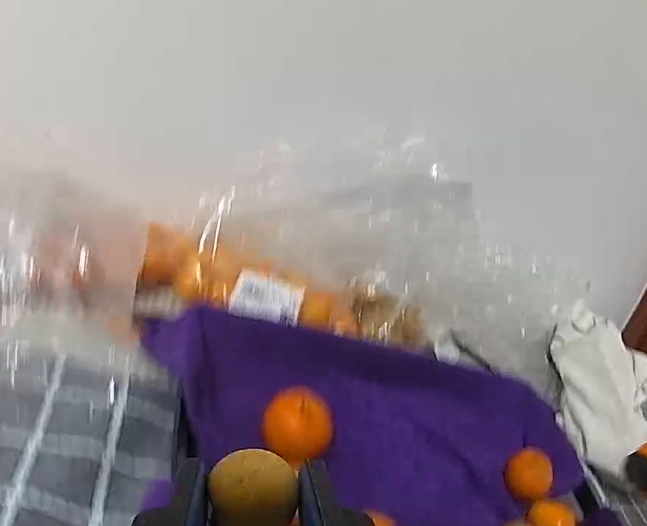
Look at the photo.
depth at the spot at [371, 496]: 250 millimeters
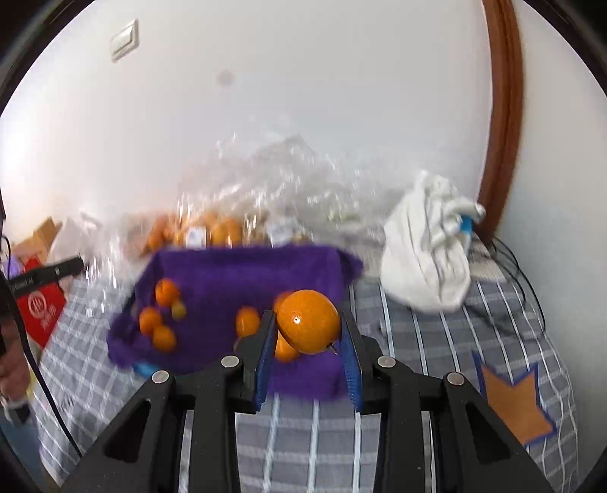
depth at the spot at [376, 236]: 397 millimeters
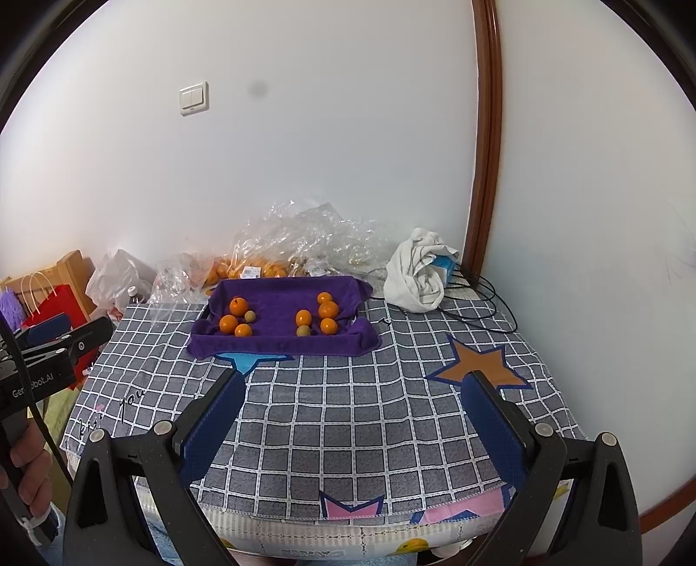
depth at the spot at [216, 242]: 718 millimeters
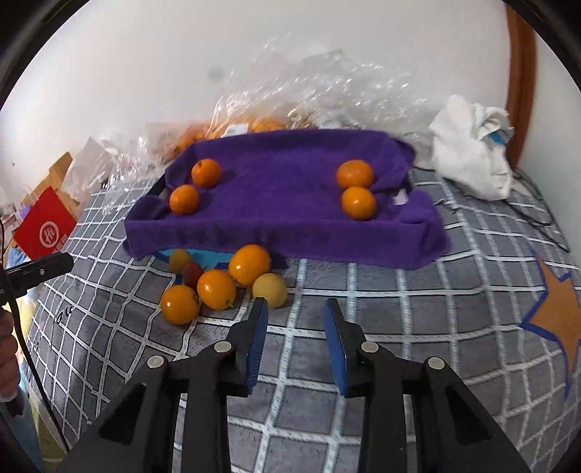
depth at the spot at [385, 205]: 219 millimeters
